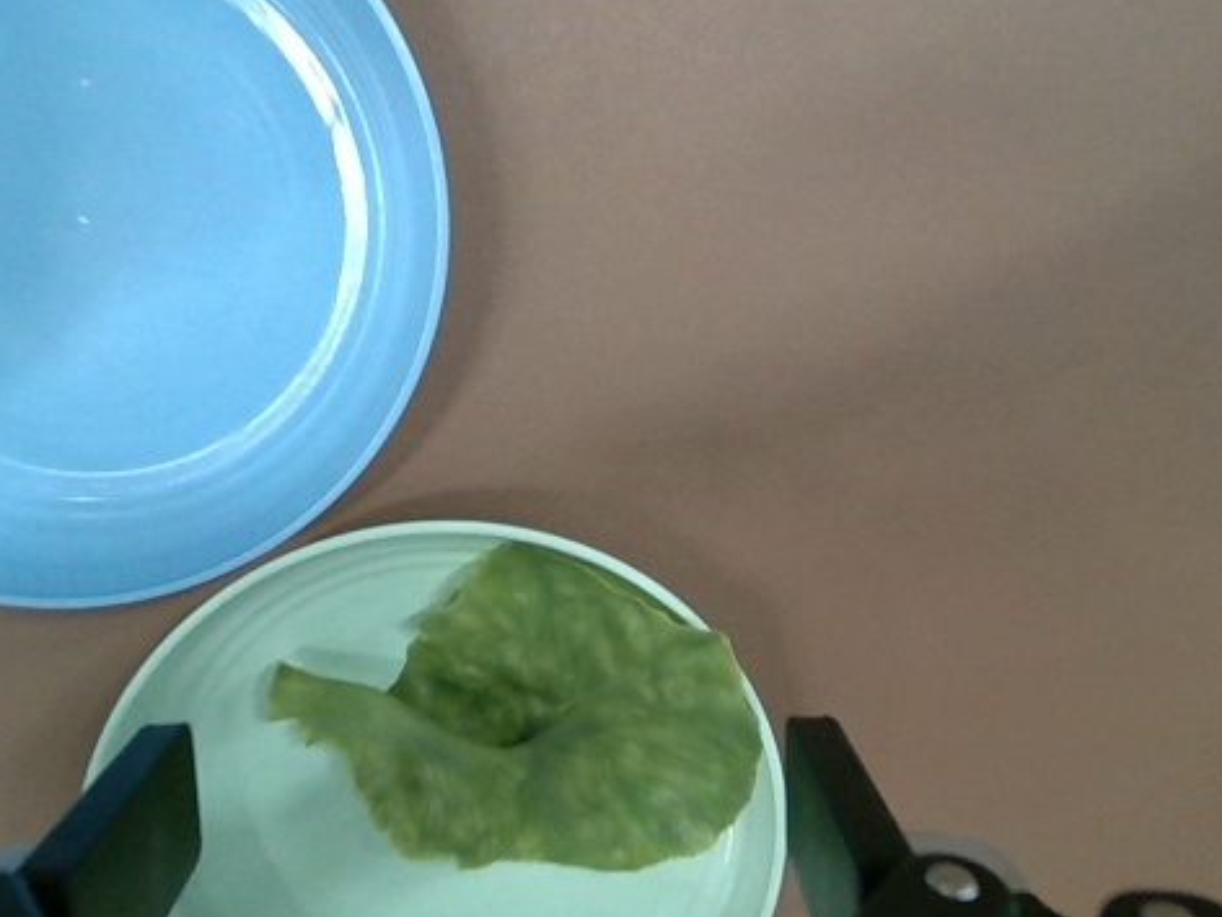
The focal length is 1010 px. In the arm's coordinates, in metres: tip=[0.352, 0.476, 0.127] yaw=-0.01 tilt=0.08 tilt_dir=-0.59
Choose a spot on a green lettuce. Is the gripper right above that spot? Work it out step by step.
Green lettuce: pixel (568, 726)
Where the gripper would land: (489, 534)
Error right in the picture ≈ 0.021 m
Error up in the picture ≈ -0.064 m
Picture right, in the arm's axes = (cos(yaw), sin(yaw)) = (cos(-0.01), sin(-0.01)) = (1.000, -0.010)
Picture up, in the arm's axes = (-sin(yaw), cos(yaw)) = (0.010, 1.000)
Move = error right × picture right + error up × picture up = 0.021 × (1.000, -0.010) + (-0.064) × (0.010, 1.000) = (0.020, -0.064) m
Target = tip + move = (0.352, 0.476) + (0.020, -0.064) = (0.372, 0.412) m
Distance to move = √(0.020² + (-0.064)²) = 0.067 m
Lined up (within 0.02 m)? 0.067 ≥ 0.02, so no
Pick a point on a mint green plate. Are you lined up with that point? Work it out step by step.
Mint green plate: pixel (299, 897)
Where the gripper would land: (489, 534)
Error right in the picture ≈ -0.061 m
Error up in the picture ≈ -0.120 m
Picture right, in the arm's axes = (cos(yaw), sin(yaw)) = (cos(-0.01), sin(-0.01)) = (1.000, -0.010)
Picture up, in the arm's axes = (-sin(yaw), cos(yaw)) = (0.010, 1.000)
Move = error right × picture right + error up × picture up = -0.061 × (1.000, -0.010) + (-0.120) × (0.010, 1.000) = (-0.062, -0.119) m
Target = tip + move = (0.352, 0.476) + (-0.062, -0.119) = (0.290, 0.357) m
Distance to move = √((-0.062)² + (-0.119)²) = 0.134 m
Lined up (within 0.02 m)? 0.134 ≥ 0.02, so no
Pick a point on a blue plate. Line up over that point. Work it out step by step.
Blue plate: pixel (91, 221)
Where the gripper would land: (489, 534)
Error right in the picture ≈ -0.104 m
Error up in the picture ≈ 0.083 m
Picture right, in the arm's axes = (cos(yaw), sin(yaw)) = (cos(-0.01), sin(-0.01)) = (1.000, -0.010)
Picture up, in the arm's axes = (-sin(yaw), cos(yaw)) = (0.010, 1.000)
Move = error right × picture right + error up × picture up = -0.104 × (1.000, -0.010) + 0.083 × (0.010, 1.000) = (-0.103, 0.084) m
Target = tip + move = (0.352, 0.476) + (-0.103, 0.084) = (0.249, 0.560) m
Distance to move = √((-0.103)² + 0.084²) = 0.133 m
Already lined up (within 0.02 m)? 0.133 ≥ 0.02, so no
